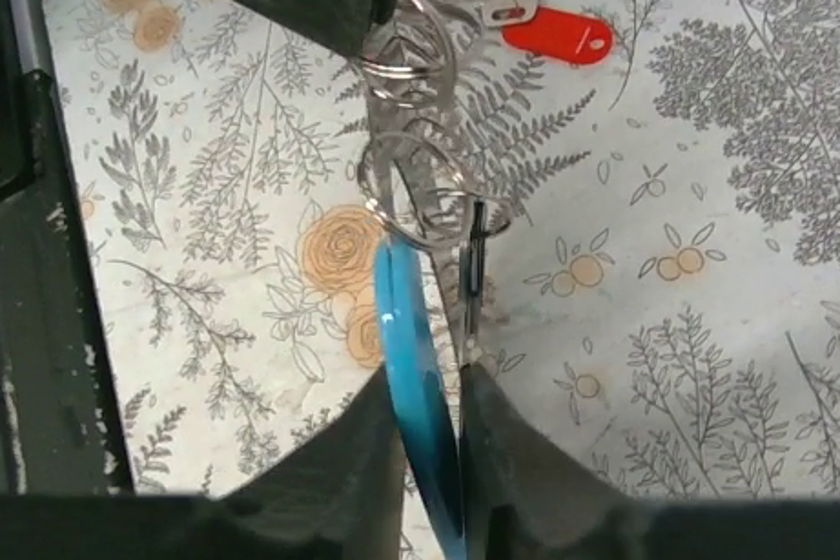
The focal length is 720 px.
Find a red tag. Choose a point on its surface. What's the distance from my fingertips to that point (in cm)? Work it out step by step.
Where the fingertips would meet: pixel (433, 380), depth ≈ 14.9 cm
Red tag: pixel (562, 35), depth ≈ 29.8 cm
Ahead = object depth − fingertip depth = 29.8 − 14.9 = 14.9 cm
Right of the fingertips ≈ 5.3 cm
Down from the fingertips ≈ -12.5 cm
Straight-line distance = √(ahead² + right² + down²) = √(14.9² + 5.3² + (-12.5)²) = 20.2 cm
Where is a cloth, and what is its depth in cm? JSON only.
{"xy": [751, 272], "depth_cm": 24.8}
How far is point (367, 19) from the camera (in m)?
0.10
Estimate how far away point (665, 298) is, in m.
0.25
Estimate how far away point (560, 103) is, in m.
0.29
